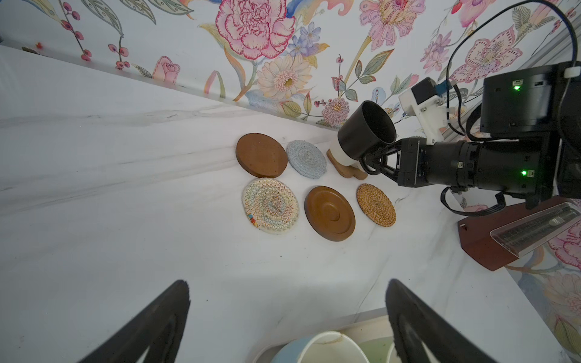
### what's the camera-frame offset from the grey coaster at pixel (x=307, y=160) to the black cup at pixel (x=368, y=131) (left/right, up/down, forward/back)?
Right 90mm, up 36mm, back 123mm

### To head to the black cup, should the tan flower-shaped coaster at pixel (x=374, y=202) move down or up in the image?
Up

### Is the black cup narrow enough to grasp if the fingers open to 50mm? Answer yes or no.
No

